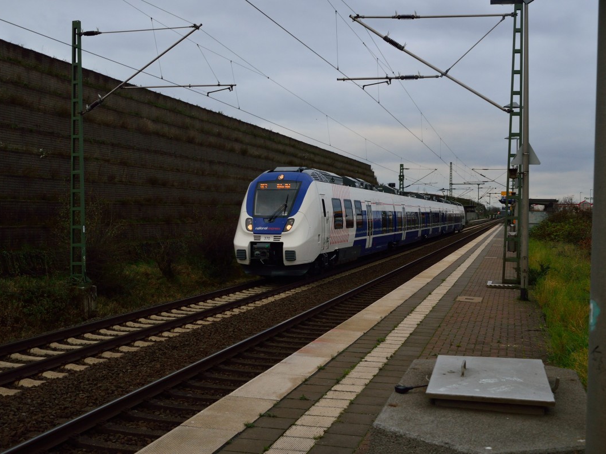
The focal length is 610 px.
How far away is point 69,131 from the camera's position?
19.0 m

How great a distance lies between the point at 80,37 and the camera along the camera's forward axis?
13.3 metres

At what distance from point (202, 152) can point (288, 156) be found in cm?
1244

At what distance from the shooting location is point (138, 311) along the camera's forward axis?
1217cm

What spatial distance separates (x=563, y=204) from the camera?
4275 cm

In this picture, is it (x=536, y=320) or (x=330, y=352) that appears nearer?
(x=330, y=352)

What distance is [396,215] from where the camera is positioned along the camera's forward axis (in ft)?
96.7

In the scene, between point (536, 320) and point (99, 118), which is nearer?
point (536, 320)

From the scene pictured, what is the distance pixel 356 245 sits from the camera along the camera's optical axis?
22.2m

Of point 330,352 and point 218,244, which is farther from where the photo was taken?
point 218,244

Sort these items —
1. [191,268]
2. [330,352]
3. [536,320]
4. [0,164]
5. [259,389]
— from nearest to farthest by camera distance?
[259,389] → [330,352] → [536,320] → [0,164] → [191,268]

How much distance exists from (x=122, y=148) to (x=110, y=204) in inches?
101

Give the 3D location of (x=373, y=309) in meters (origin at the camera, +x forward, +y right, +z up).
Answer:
(12.30, 1.42, -1.67)

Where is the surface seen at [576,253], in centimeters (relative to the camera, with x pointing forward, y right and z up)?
(2329, 1050, -103)

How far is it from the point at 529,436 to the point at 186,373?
15.0ft

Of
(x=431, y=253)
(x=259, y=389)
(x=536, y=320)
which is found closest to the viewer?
(x=259, y=389)

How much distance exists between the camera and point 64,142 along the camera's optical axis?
61.0 ft

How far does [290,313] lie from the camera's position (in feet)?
40.8

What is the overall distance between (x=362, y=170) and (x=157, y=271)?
45297 millimetres

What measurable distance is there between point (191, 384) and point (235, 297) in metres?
7.85

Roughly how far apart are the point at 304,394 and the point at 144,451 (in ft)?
6.69

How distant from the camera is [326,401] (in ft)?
19.9

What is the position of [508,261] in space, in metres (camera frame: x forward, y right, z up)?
(15.70, 5.32, -0.88)
